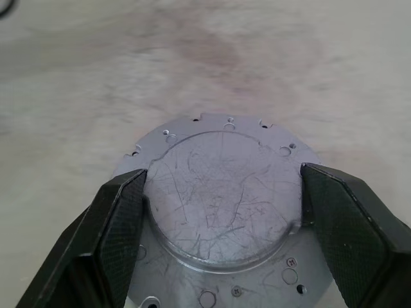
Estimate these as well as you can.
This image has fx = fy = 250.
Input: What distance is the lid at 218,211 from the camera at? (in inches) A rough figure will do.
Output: around 4 in
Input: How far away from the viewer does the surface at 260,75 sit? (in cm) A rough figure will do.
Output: around 19 cm
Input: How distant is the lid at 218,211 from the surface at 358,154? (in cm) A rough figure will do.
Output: around 10 cm
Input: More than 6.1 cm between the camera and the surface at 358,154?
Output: yep
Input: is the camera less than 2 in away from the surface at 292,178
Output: nope
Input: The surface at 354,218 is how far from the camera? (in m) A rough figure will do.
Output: around 0.07 m
